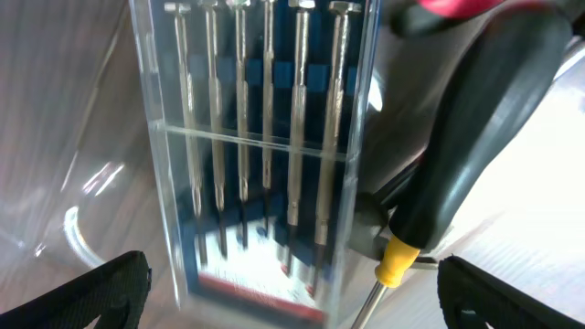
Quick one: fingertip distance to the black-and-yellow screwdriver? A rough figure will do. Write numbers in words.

nine centimetres

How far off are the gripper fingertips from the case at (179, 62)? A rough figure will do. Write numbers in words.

eight centimetres

